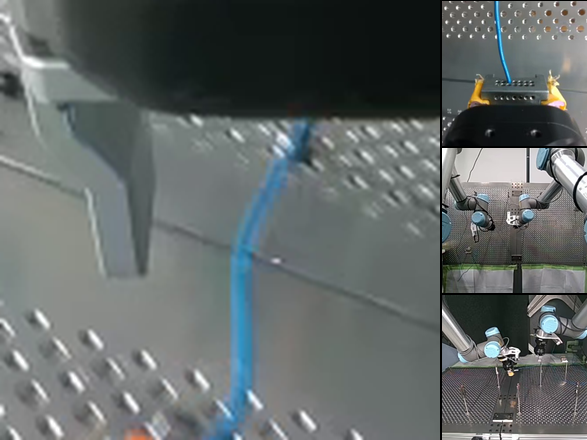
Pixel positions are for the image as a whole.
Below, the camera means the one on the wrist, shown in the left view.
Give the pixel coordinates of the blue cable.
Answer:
[243, 275]

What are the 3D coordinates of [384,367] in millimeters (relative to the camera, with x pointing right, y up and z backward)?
(63, -56, -411)

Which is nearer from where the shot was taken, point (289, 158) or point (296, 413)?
point (296, 413)

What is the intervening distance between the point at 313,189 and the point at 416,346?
0.089m

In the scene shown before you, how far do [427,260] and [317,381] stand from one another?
0.307 ft

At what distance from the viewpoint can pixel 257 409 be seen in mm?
381

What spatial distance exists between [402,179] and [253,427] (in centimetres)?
16.9

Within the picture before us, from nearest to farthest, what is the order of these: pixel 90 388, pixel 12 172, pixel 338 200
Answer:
pixel 90 388, pixel 12 172, pixel 338 200

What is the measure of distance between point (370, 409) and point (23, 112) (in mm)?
193

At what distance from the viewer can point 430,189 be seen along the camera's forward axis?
1.631ft

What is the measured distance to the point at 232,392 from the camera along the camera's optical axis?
1.258 ft

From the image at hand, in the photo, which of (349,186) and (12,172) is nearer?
(12,172)

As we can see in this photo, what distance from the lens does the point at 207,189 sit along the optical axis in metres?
0.457

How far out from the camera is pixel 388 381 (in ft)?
1.331

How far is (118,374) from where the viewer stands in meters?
0.377

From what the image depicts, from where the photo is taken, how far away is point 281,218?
457mm

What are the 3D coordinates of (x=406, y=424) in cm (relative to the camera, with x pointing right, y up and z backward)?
(6.8, -7.4, -39.4)

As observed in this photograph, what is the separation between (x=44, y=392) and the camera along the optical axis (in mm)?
364
